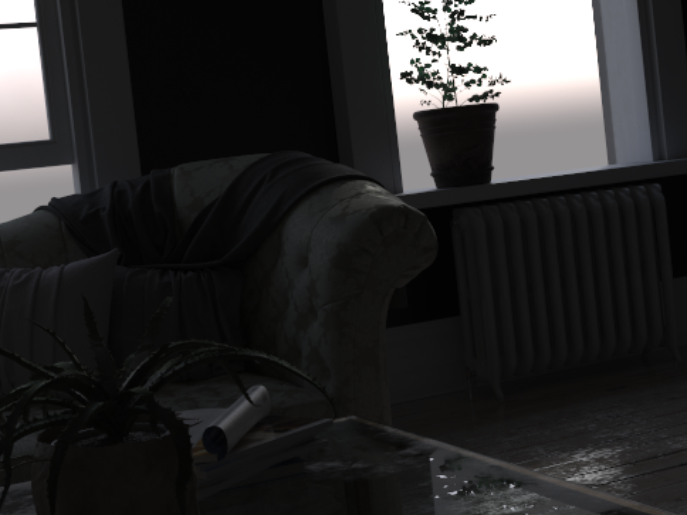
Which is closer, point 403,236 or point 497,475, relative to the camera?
point 497,475

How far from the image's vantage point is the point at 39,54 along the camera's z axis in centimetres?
481

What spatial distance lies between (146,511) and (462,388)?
13.6ft

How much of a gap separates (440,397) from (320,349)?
6.52ft

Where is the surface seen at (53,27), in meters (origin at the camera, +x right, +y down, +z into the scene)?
(-1.13, -0.89, 4.80)

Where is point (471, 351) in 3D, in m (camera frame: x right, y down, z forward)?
(0.55, 0.40, 5.51)

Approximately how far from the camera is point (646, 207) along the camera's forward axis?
568cm

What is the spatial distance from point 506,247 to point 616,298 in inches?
23.2

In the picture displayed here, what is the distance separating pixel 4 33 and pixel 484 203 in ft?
7.46

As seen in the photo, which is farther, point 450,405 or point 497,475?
point 450,405

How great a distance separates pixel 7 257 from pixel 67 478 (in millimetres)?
2664

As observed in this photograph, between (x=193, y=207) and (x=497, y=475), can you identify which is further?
(x=193, y=207)

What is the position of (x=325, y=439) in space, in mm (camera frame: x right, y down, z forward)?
(-34, 343, 2397)

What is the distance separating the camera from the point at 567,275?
5524mm

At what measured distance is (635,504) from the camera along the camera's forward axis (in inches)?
70.6

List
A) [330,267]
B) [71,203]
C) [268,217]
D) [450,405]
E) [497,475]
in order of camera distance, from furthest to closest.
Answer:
[450,405], [71,203], [268,217], [330,267], [497,475]

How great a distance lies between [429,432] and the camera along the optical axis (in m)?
4.92

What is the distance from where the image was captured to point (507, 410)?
16.9 feet

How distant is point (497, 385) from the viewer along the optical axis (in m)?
5.36

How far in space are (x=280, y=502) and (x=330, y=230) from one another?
177 cm

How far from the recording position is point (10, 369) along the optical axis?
3.79m

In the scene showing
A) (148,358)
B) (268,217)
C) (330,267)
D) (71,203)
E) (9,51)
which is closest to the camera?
(148,358)

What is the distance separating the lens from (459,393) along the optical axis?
5.61 meters
